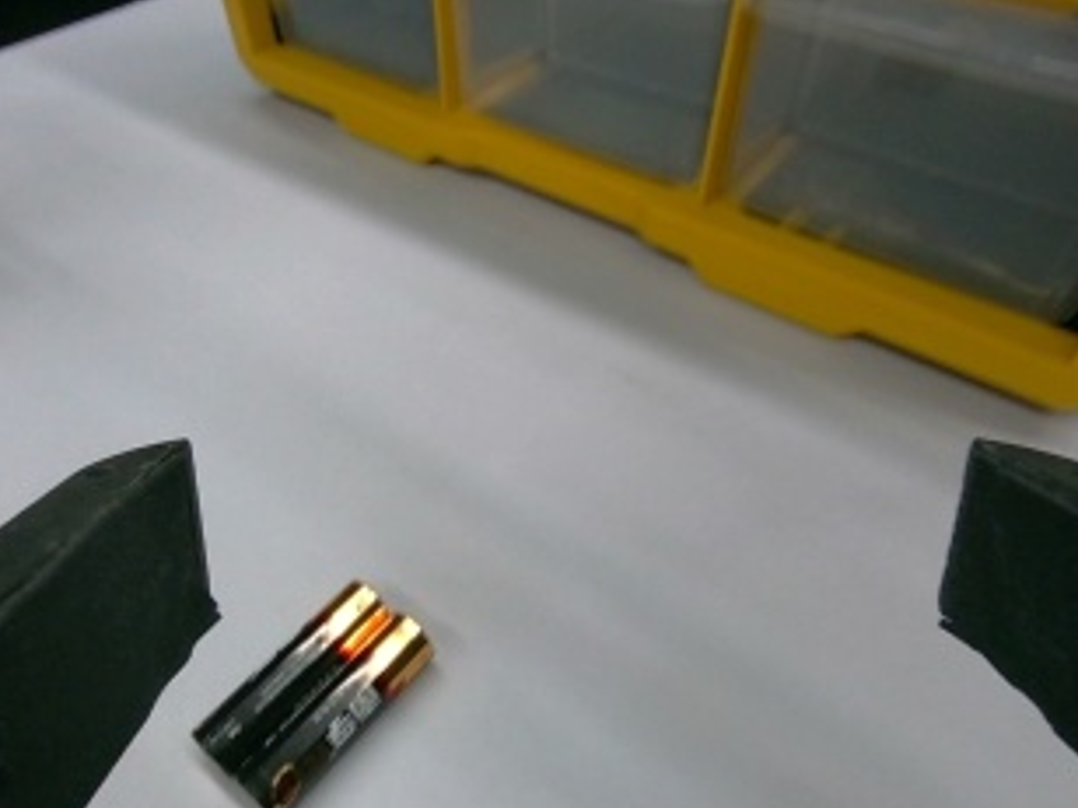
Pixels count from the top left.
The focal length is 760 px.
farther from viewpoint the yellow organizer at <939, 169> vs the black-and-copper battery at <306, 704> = the yellow organizer
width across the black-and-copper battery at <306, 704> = 2.4 centimeters
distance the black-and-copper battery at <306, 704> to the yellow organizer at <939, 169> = 21.9 centimeters
